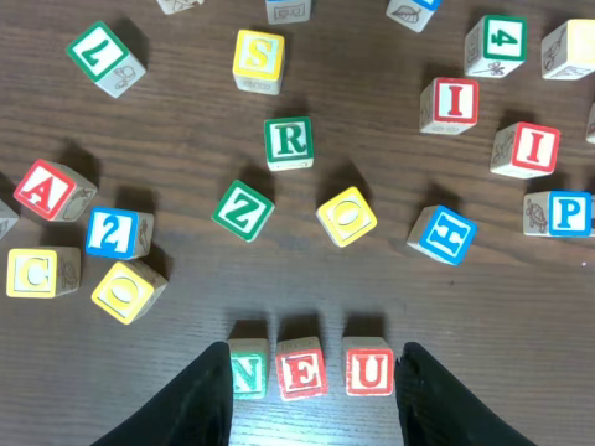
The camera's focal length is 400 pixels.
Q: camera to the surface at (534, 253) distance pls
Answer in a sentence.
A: The depth of the surface at (534, 253) is 29.0 centimetres.
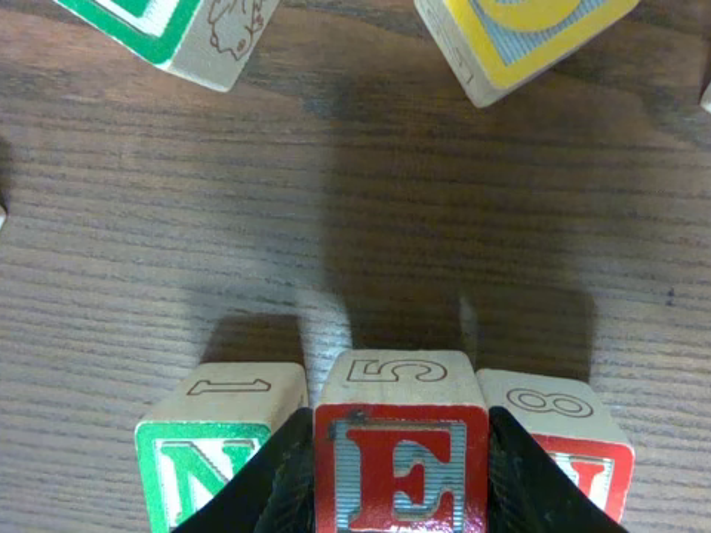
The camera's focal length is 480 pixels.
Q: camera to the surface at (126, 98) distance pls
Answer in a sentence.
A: The depth of the surface at (126, 98) is 12.0 centimetres.
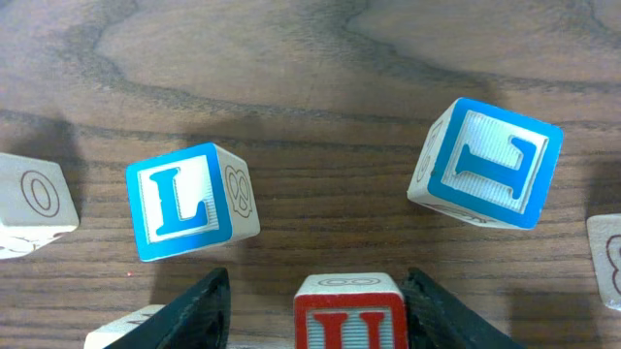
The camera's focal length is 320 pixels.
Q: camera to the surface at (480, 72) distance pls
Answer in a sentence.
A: The depth of the surface at (480, 72) is 11.9 centimetres.
